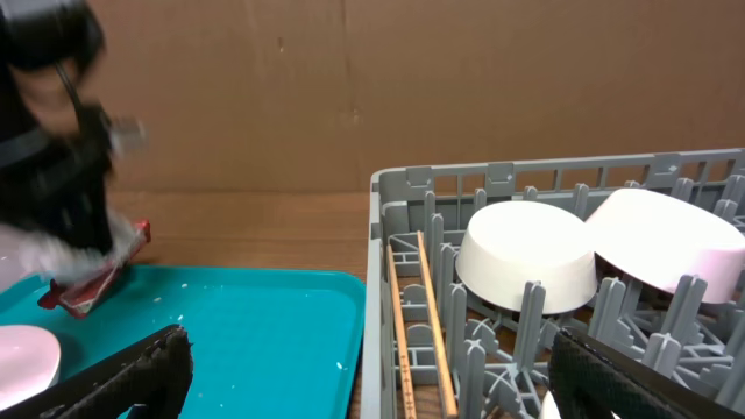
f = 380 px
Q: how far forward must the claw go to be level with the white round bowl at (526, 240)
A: ~189 mm.
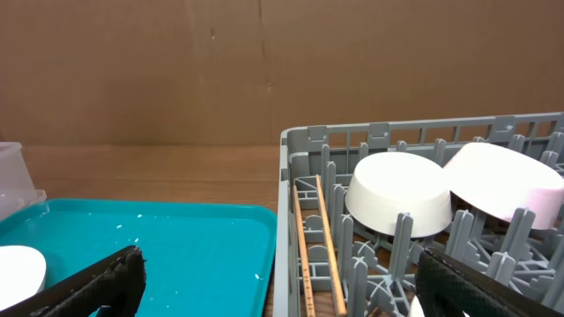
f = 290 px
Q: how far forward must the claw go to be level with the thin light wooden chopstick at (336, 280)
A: ~120 mm.
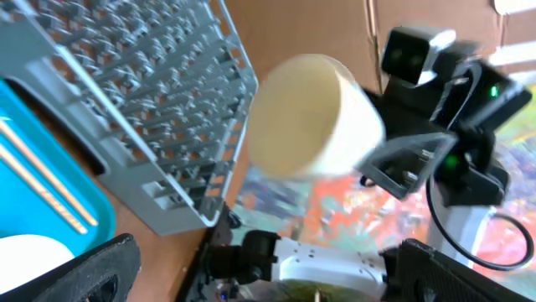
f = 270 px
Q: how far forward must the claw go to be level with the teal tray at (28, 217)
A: ~164 mm.
